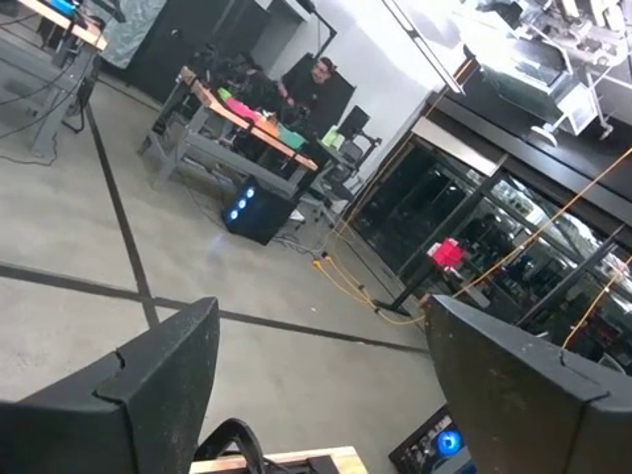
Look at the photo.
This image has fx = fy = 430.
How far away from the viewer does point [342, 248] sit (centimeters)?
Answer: 523.2 cm
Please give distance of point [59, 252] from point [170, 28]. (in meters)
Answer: 3.801 m
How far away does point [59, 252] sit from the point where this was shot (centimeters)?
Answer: 205.6 cm
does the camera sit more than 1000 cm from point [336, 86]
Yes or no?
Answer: no
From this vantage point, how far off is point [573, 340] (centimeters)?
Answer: 388.1 cm
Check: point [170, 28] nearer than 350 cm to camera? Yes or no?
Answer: no
